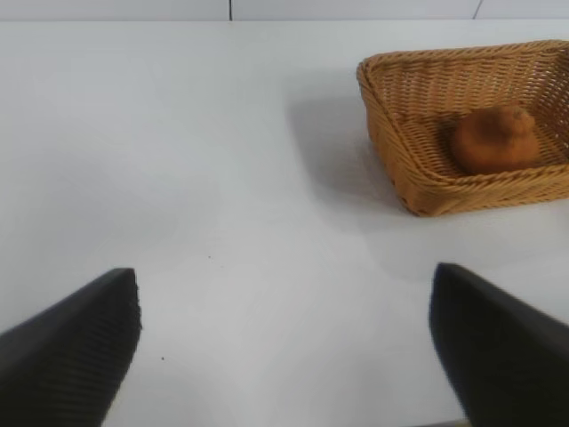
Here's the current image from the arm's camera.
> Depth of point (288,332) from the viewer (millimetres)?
377 mm, roughly.
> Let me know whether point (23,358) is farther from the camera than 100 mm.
nope
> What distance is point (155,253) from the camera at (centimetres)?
About 41.5 cm from the camera.
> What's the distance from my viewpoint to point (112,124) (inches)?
Roughly 20.3 in.
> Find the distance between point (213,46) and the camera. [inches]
24.7 in from the camera.
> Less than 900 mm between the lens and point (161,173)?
yep
